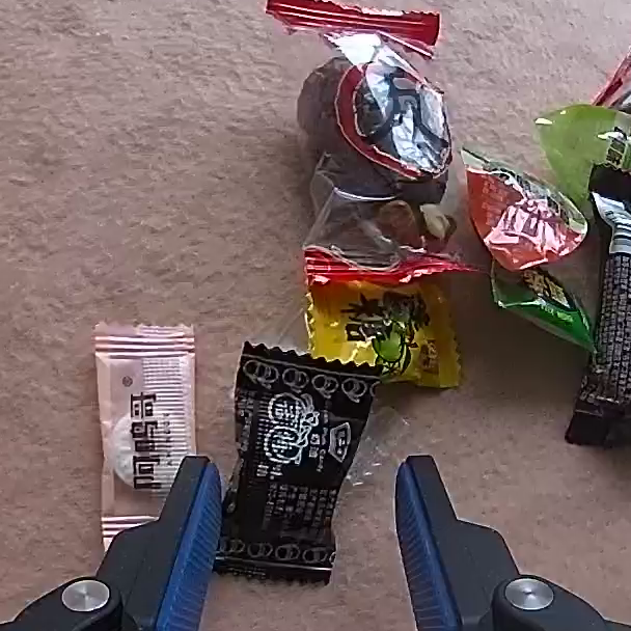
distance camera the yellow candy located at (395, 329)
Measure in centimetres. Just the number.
14
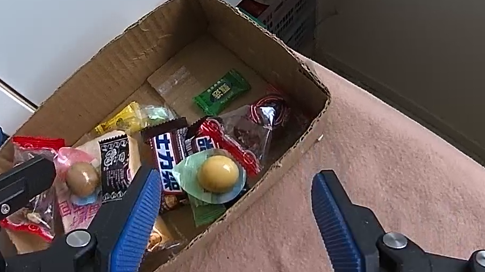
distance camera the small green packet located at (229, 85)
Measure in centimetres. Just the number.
29
